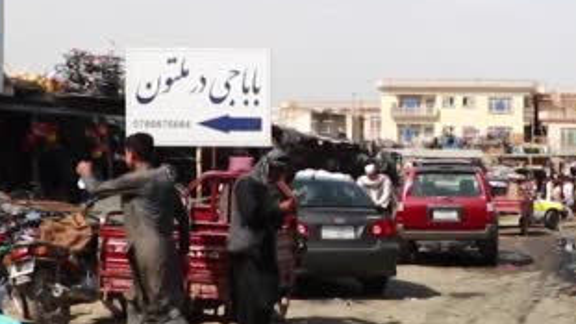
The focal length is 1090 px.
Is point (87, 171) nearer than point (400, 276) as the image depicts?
Yes

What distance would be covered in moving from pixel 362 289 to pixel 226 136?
387 cm

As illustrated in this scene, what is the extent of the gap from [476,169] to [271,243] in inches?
442

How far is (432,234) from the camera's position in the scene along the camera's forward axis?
63.0 ft

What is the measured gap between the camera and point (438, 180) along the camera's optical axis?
19764mm

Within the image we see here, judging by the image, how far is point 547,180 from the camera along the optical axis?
4778 cm

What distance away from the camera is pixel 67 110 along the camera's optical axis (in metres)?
24.6

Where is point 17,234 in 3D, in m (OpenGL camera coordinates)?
(-2.99, -0.81, -12.43)

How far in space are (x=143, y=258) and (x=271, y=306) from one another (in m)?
1.33

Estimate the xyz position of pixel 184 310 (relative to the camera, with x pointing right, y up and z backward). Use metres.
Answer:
(-0.87, -1.24, -9.22)

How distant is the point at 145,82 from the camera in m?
17.7

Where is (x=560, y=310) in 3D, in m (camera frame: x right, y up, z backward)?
(3.41, -1.86, -13.36)

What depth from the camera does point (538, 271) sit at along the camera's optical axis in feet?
61.8

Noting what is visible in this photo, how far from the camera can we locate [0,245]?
11480 mm

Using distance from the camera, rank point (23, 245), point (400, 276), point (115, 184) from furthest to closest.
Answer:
point (400, 276) > point (23, 245) > point (115, 184)

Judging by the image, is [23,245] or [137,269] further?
[23,245]

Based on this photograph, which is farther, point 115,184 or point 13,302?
point 13,302

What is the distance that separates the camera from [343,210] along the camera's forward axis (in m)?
14.5

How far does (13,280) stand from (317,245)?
4516mm

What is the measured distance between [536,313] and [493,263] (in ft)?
22.5

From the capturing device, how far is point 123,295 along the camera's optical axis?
31.9ft

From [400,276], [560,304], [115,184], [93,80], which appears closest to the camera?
[115,184]

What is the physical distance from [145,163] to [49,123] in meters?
17.5
